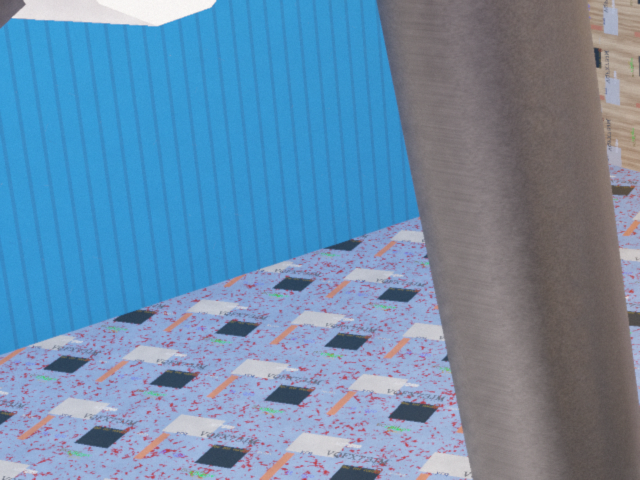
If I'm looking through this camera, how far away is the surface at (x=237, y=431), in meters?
around 2.97 m

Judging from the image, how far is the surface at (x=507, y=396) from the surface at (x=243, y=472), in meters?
around 2.33 m

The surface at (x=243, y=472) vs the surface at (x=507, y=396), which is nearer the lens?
the surface at (x=507, y=396)

